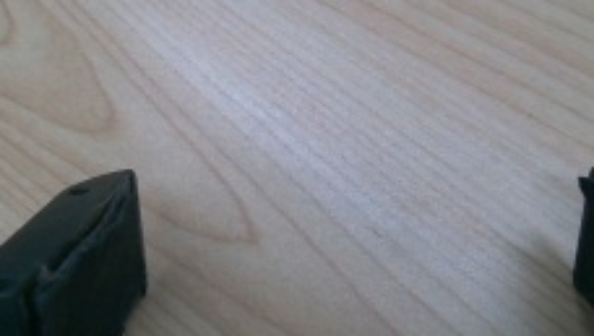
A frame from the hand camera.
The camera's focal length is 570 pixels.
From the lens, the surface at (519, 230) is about 11.0 centimeters away.
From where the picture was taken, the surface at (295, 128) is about 12.2 centimeters away.
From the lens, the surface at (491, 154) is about 11.8 centimeters away.
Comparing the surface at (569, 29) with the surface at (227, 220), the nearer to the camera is the surface at (227, 220).
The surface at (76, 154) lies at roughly 12.0 centimeters from the camera.
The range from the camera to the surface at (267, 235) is 11.1 centimeters.
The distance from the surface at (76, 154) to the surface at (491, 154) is 8.7 centimeters.
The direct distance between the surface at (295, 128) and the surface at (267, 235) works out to 2.5 centimeters.
